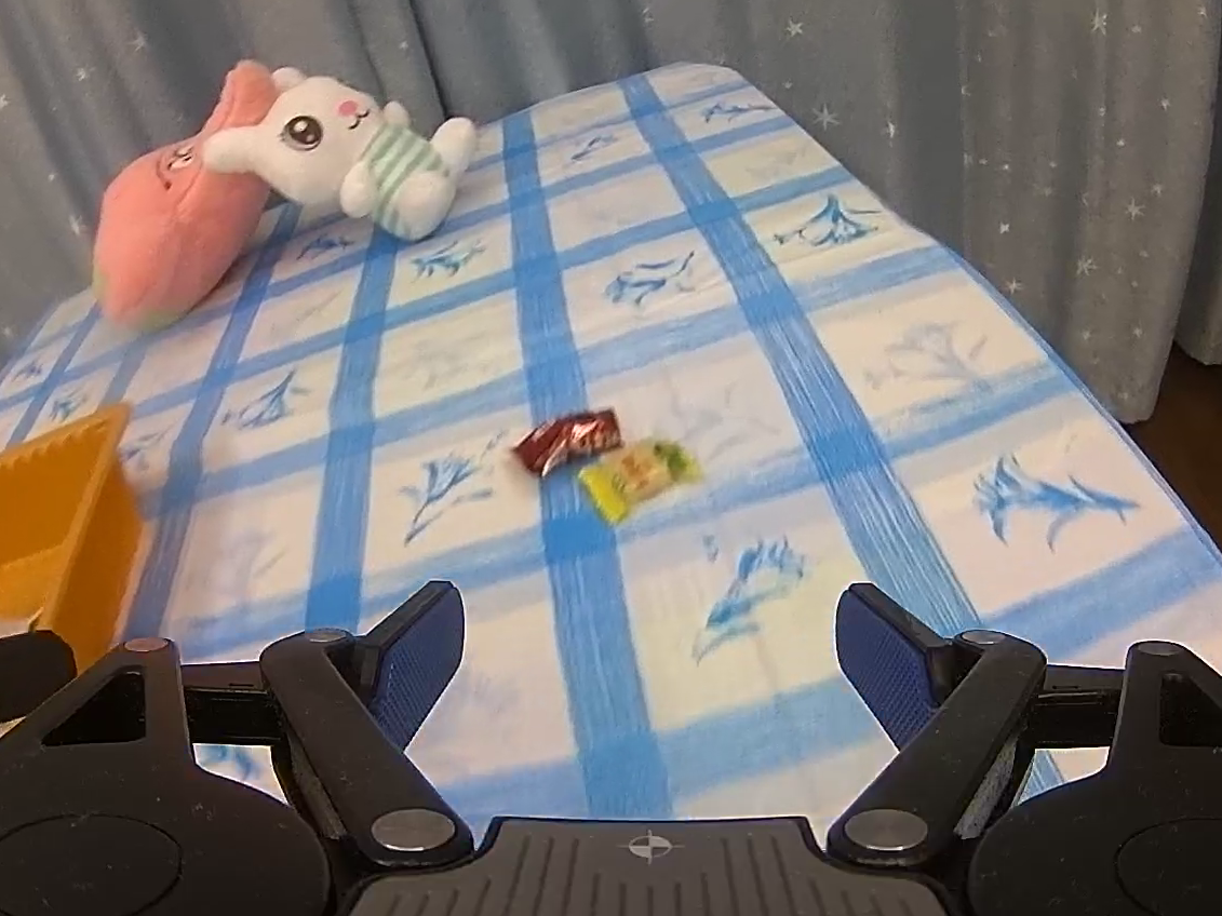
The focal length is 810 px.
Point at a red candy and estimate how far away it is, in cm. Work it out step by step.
Position in the image: (581, 433)
Edges: (520, 459), (617, 420)
Size in pixels = √((617 − 520)² + (459 − 420)²) = 105 px
Real size ≈ 4.8 cm
Depth = focal length × real size ÷ size in pixels = 810 × 4.8 ÷ 105 = 37.0 cm
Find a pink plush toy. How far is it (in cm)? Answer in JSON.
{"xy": [173, 219], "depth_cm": 53.7}
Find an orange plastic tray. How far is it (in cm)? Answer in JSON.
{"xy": [23, 541], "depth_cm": 40.0}
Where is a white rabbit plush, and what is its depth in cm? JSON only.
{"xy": [323, 146], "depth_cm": 51.7}
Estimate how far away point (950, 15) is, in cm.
87.1
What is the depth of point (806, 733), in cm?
24.4
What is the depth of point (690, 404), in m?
0.377
